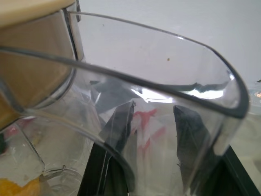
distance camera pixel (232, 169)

Approximately 6.3 centimeters.

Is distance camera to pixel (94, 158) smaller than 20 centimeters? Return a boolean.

True

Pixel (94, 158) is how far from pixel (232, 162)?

Approximately 5.6 centimeters.

